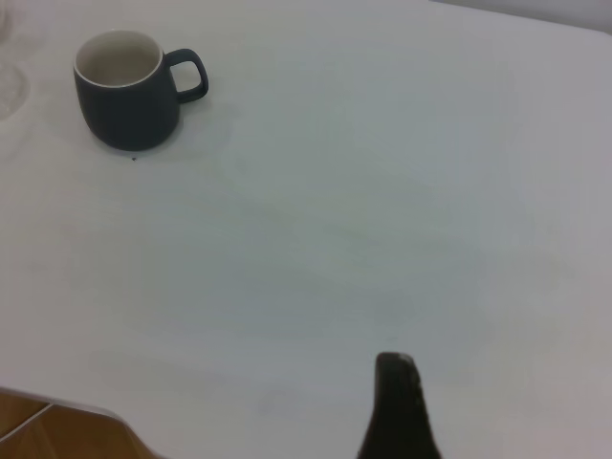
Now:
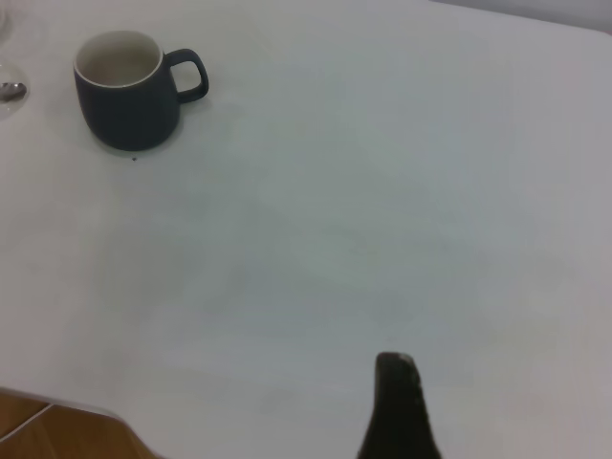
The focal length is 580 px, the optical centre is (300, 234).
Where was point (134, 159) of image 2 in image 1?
[133, 159]
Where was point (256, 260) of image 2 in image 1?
[256, 260]
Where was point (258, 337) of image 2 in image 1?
[258, 336]
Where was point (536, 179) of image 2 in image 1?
[536, 179]
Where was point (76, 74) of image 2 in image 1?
[76, 74]
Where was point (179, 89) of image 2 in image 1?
[178, 89]
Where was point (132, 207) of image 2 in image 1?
[132, 206]
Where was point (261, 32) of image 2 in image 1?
[261, 33]
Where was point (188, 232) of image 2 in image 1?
[188, 232]
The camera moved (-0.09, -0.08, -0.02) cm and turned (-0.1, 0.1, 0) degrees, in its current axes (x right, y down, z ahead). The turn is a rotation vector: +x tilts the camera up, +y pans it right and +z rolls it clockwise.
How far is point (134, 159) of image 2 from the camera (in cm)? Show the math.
Match in image 1: (133, 159)
Lens distortion: small
Without the rotation = (133, 159) rotated by (0.1, -0.1, 0) degrees = (132, 158)
Shift in x = 132 - 134 = -2 px, too small to triangulate
Estimated depth ≈ 58.7 cm
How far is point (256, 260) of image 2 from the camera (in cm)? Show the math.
Match in image 1: (256, 260)
Lens distortion: small
Without the rotation = (256, 260) rotated by (0.1, -0.1, 0) degrees = (255, 259)
Shift in x = 255 - 256 = -1 px, too small to triangulate
Estimated depth ≈ 53.2 cm
